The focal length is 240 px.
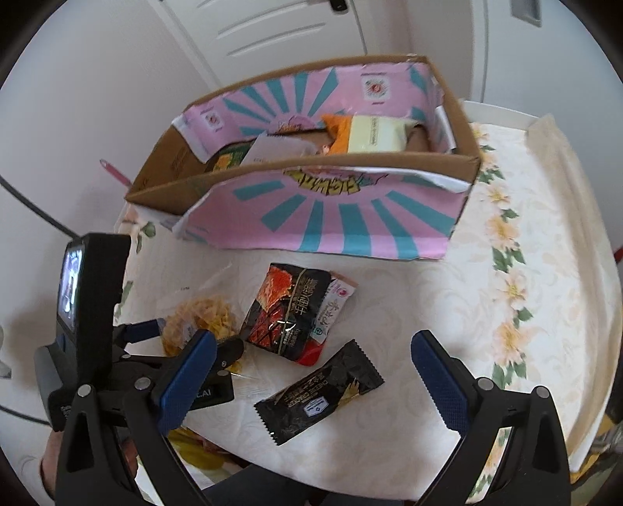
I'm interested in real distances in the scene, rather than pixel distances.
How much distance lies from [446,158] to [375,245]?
94 mm

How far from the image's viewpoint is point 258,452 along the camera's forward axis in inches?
5.83

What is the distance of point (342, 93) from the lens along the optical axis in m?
0.206

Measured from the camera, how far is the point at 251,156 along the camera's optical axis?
0.766ft

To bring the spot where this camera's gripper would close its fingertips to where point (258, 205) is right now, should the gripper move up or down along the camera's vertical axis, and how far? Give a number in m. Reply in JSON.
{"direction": "up", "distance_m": 0.078}

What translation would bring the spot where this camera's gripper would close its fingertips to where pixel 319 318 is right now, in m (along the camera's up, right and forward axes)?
(-0.002, 0.005, 0.039)

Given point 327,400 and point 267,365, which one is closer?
point 327,400

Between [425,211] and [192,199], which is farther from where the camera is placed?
[192,199]

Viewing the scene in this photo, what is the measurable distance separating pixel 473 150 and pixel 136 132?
3.341 feet

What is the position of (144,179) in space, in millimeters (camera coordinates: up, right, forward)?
(98, -192, 213)

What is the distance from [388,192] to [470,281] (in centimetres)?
10.3

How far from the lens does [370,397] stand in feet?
0.485

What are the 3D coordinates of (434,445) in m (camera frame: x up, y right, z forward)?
(-0.128, 0.087, 0.117)

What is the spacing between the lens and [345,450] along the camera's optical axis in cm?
13.4

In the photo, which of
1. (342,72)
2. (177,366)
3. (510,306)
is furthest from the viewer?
(342,72)

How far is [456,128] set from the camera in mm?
108

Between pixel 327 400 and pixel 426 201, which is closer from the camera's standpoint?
pixel 426 201

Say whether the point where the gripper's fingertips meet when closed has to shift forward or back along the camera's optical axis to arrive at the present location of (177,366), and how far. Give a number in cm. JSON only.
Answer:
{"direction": "back", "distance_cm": 5.7}

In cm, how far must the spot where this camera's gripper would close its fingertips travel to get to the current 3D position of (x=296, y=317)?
4.2

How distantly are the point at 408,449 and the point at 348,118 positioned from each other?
0.882ft

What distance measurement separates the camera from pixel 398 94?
0.628ft

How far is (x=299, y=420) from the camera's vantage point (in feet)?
0.488

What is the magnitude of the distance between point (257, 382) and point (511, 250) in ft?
0.793

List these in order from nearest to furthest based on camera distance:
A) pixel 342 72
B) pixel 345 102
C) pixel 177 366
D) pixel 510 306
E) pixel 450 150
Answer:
pixel 177 366, pixel 450 150, pixel 510 306, pixel 342 72, pixel 345 102

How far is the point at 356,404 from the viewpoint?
0.486 ft

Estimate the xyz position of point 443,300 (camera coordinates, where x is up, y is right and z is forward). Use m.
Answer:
(-0.027, 0.099, 0.160)

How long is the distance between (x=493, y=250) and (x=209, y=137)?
0.369 m
